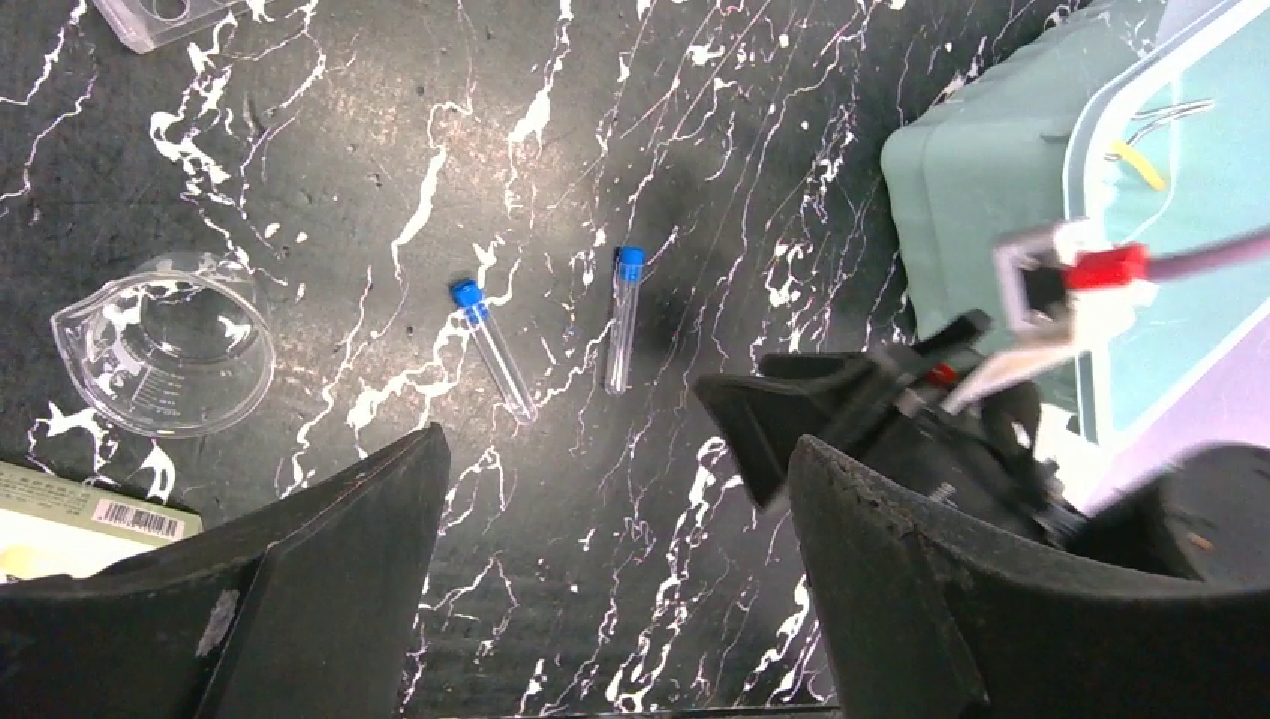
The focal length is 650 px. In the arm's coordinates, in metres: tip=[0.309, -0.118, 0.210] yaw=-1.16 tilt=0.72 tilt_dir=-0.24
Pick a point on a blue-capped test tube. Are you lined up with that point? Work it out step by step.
Blue-capped test tube: at (469, 298)
Where the gripper would land if lowered straight down: (428, 289)
Offset right in the image ~ 0.017 m
Offset up in the image ~ -0.004 m
Image right, in the arm's axes = (cos(yaw), sin(yaw)) = (cos(-1.16), sin(-1.16)) = (0.399, -0.917)
Image up, in the arm's axes = (-sin(yaw), cos(yaw)) = (0.917, 0.399)
Move = offset right * image right + offset up * image up = 0.017 * (0.399, -0.917) + (-0.004) * (0.917, 0.399) = (0.003, -0.017) m
Goal = tip + move = (0.309, -0.118) + (0.003, -0.017) = (0.312, -0.135) m
Distance to move = sqrt(0.003**2 + (-0.017)**2) = 0.017 m
Lined up (within 0.02 m)? 0.017 < 0.02, so yes
